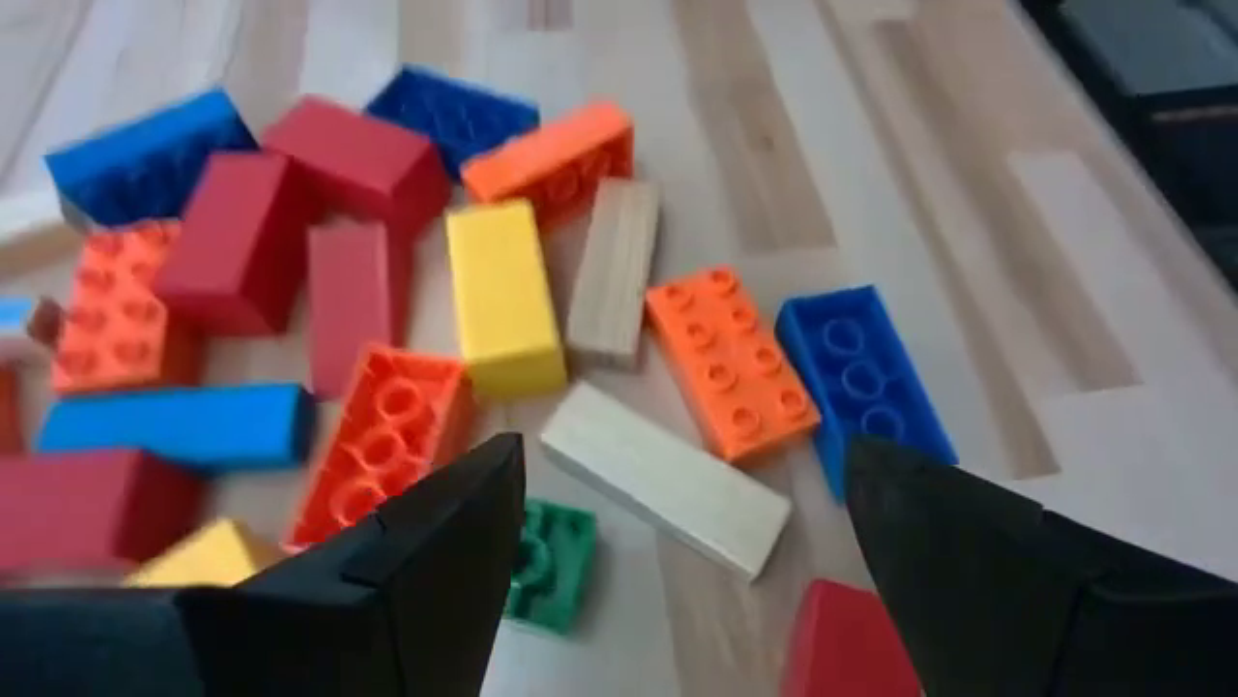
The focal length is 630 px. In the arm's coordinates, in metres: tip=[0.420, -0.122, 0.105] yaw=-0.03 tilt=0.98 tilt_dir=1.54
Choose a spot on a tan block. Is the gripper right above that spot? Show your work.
Tan block: pixel (660, 477)
Spot straight below the gripper: (661, 600)
Error right in the picture ≈ 0.000 m
Error up in the picture ≈ 0.030 m
Picture right, in the arm's axes = (cos(yaw), sin(yaw)) = (cos(-0.03), sin(-0.03)) = (1.000, -0.030)
Picture up, in the arm's axes = (-sin(yaw), cos(yaw)) = (0.030, 1.000)
Move = error right × picture right + error up × picture up = 0.000 × (1.000, -0.030) + 0.030 × (0.030, 1.000) = (0.001, 0.030) m
New position = tip + move = (0.420, -0.122) + (0.001, 0.030) = (0.421, -0.092) m
Distance to move = √(0.001² + 0.030²) = 0.030 m
Lined up (within 0.02 m)? 0.030 ≥ 0.02, so no
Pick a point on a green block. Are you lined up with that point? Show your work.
Green block: pixel (546, 554)
Spot straight below the gripper: (661, 600)
Error right in the picture ≈ -0.032 m
Error up in the picture ≈ 0.005 m
Picture right, in the arm's axes = (cos(yaw), sin(yaw)) = (cos(-0.03), sin(-0.03)) = (1.000, -0.030)
Picture up, in the arm's axes = (-sin(yaw), cos(yaw)) = (0.030, 1.000)
Move = error right × picture right + error up × picture up = -0.032 × (1.000, -0.030) + 0.005 × (0.030, 1.000) = (-0.032, 0.006) m
New position = tip + move = (0.420, -0.122) + (-0.032, 0.006) = (0.388, -0.116) m
Distance to move = √((-0.032)² + 0.006²) = 0.033 m
Lined up (within 0.02 m)? 0.033 ≥ 0.02, so no
